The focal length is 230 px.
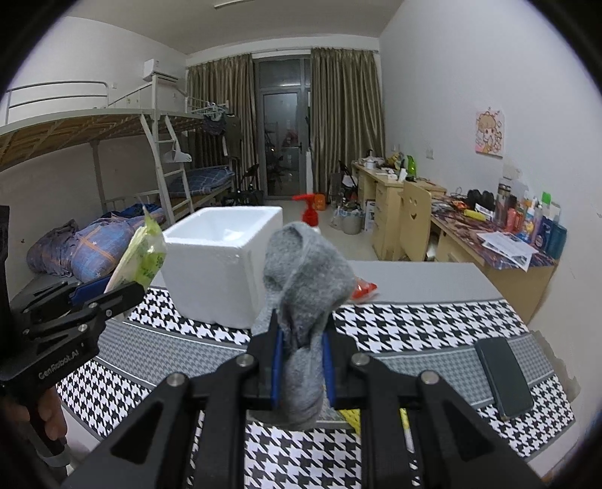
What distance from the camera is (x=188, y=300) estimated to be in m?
0.350

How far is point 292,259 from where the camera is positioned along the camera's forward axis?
109 mm

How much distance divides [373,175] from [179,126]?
2.574 meters

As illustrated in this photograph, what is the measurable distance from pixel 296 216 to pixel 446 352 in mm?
2998

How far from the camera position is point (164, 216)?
5.801 feet

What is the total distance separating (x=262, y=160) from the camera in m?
3.675

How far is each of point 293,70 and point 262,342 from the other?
13.804 ft

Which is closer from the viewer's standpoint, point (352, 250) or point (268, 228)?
point (268, 228)

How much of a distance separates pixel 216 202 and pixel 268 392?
3.461 metres

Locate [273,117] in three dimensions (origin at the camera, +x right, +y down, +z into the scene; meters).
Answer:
(-0.466, -2.310, 3.342)

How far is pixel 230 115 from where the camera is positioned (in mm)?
3018

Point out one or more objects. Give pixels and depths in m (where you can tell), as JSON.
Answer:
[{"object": "red-capped pump bottle", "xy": [310, 214], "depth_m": 0.359}, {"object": "box", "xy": [225, 259], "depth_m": 0.286}, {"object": "grey sock", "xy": [305, 301], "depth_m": 0.095}, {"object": "dark phone", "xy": [502, 375]}]

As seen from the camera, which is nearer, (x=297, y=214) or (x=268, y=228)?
(x=268, y=228)

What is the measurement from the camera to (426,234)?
0.963m

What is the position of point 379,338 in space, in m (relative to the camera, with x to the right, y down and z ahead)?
(0.123, 0.130, 0.335)

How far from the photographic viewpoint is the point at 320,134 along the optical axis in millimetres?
3253

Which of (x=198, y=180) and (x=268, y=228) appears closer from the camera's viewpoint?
(x=268, y=228)

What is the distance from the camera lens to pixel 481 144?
3.351 feet
